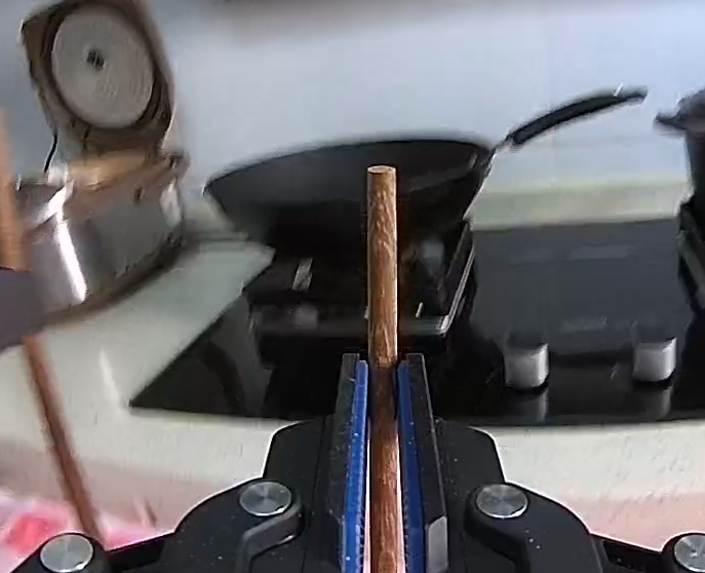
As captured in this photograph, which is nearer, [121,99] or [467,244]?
[467,244]

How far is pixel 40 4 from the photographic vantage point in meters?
0.999

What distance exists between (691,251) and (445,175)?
294 millimetres

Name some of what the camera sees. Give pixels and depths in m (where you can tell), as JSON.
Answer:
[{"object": "wok", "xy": [356, 184]}, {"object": "black hob", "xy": [583, 353], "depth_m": 0.515}]

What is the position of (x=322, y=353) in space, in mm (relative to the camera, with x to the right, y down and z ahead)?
(-28, 63, 593)

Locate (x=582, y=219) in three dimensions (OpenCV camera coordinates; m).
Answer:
(0.312, -0.088, 0.819)

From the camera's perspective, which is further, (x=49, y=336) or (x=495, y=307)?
(x=49, y=336)

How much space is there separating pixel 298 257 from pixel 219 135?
44.5cm

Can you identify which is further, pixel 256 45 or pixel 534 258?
pixel 256 45

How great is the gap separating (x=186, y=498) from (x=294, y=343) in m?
0.204

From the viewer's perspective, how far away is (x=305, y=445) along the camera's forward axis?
98 mm

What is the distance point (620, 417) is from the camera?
1.389 feet

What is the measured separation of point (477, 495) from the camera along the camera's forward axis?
0.082 meters

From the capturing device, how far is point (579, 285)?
2.082 feet

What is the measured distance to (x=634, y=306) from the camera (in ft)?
1.876

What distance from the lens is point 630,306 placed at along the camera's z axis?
0.574 metres

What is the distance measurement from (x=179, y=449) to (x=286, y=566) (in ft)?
1.459

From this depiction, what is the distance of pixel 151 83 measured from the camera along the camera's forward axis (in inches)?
35.25
